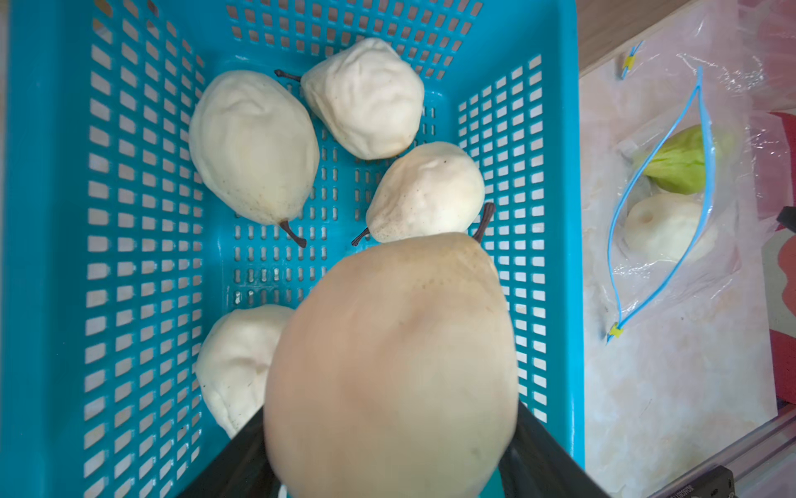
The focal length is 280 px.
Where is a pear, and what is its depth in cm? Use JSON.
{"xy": [391, 407], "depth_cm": 6.1}
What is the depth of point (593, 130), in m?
0.325
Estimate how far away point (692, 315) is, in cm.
37.4
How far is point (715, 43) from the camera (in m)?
0.399
